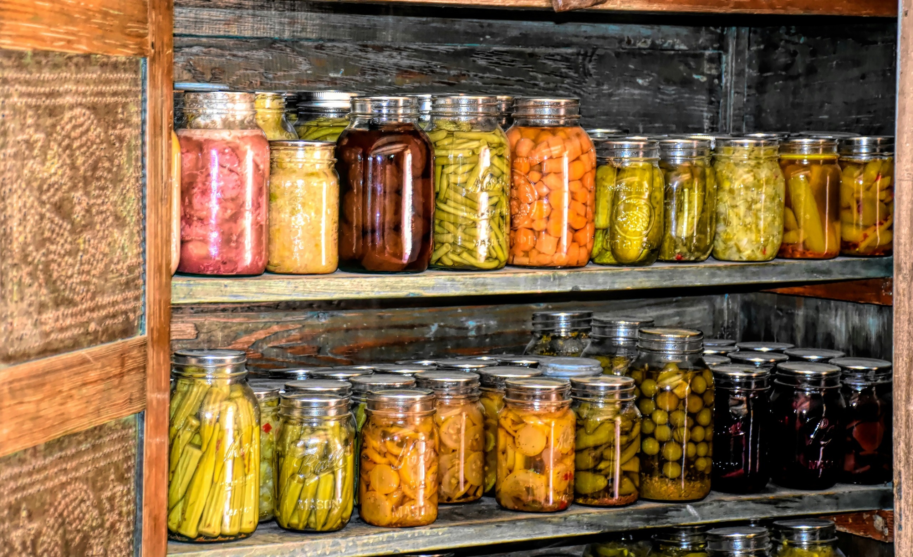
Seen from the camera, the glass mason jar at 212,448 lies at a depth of 1.5 m.
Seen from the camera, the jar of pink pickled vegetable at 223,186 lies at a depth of 1.5 m.
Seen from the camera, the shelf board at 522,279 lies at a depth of 1.6 m.
